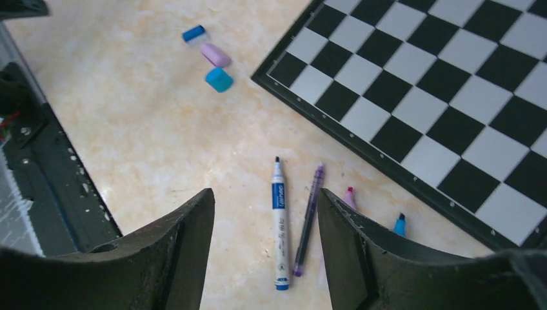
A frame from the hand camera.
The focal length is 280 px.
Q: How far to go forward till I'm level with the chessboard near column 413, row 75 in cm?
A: About 15.7 cm
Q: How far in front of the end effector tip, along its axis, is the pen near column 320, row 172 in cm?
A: About 9.9 cm
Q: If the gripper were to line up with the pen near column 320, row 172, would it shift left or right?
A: Right
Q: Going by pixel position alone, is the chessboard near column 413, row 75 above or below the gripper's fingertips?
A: Above
